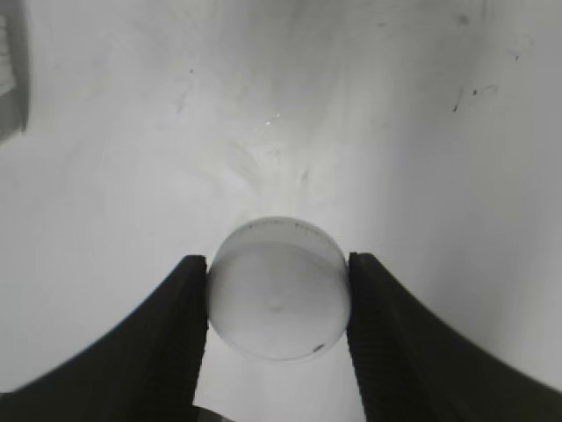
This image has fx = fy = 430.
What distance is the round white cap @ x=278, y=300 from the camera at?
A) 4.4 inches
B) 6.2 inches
A
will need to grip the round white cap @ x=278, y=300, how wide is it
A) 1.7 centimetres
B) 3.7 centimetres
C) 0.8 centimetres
B
